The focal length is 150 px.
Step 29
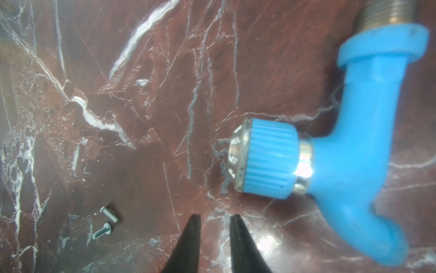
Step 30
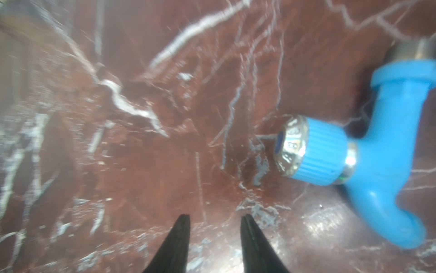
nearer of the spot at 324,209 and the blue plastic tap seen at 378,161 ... The blue plastic tap seen at 378,161.
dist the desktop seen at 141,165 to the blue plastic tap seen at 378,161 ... 19 cm.
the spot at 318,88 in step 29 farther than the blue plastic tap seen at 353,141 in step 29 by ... 2 cm.
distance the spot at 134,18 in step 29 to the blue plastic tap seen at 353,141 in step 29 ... 19 cm.
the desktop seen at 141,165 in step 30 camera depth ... 16 cm.
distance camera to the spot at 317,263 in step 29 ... 10 cm.
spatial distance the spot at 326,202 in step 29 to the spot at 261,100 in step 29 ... 6 cm.
